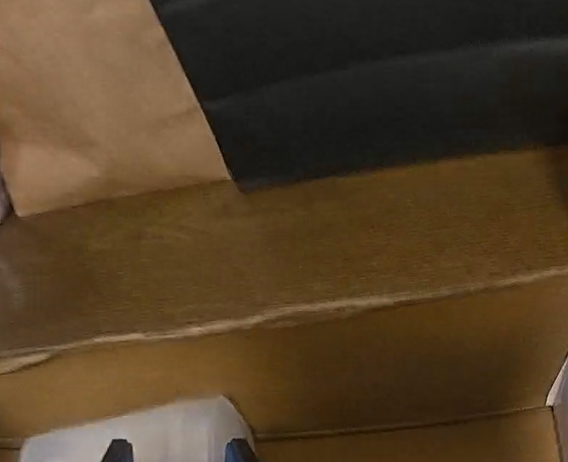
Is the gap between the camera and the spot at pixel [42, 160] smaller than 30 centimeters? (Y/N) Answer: N
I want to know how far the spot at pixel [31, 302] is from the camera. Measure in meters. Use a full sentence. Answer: In camera coordinates, the spot at pixel [31, 302] has a depth of 0.328 meters.
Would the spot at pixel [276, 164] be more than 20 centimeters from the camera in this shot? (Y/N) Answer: Y
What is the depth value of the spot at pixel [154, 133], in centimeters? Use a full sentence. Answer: In camera coordinates, the spot at pixel [154, 133] has a depth of 34.7 centimeters.
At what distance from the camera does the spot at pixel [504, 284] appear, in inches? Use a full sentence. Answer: Seen from the camera, the spot at pixel [504, 284] lies at a depth of 5.5 inches.
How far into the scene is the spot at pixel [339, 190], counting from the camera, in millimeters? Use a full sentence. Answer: The estimated depth of the spot at pixel [339, 190] from the camera is 313 millimeters.
